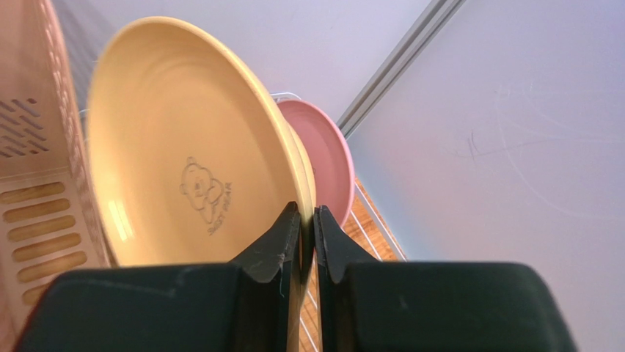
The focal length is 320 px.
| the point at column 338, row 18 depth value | 44.6 centimetres. |
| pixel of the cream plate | column 183, row 147 |
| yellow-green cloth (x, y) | Not found. |
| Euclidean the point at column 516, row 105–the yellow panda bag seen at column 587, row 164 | Not in this picture. |
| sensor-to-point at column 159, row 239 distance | 22.2 centimetres. |
